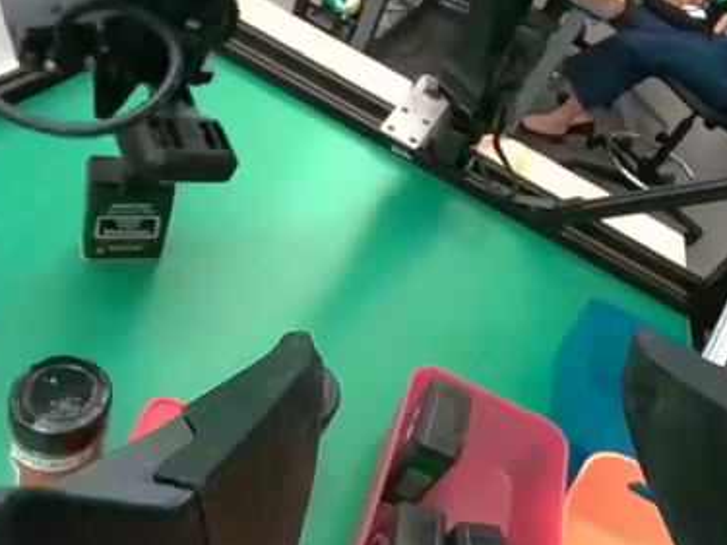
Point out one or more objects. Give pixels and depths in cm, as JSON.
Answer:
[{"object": "grey box", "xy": [123, 222], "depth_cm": 48.4}, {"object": "dark jar", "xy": [57, 417], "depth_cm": 30.8}]

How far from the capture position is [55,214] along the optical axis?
1.717ft

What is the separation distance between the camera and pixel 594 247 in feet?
2.466

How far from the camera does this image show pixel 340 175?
2.255 ft

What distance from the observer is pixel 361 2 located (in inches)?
83.60

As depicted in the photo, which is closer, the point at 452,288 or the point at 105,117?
the point at 105,117

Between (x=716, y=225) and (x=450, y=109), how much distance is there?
250.2cm

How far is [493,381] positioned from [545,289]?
0.164 metres

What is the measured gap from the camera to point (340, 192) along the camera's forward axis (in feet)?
2.195

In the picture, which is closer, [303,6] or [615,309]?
[615,309]

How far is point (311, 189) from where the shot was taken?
655 millimetres

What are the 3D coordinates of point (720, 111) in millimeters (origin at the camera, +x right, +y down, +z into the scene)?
(1378, -622, 2295)

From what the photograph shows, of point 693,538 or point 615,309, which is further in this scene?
point 615,309

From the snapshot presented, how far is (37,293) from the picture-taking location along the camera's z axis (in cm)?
47.1

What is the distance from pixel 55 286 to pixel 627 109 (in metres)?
3.345

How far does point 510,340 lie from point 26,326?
0.409 metres

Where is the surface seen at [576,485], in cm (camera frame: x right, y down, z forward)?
(15.1, 15.1, 43.6)

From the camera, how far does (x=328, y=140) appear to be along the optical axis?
0.725 m
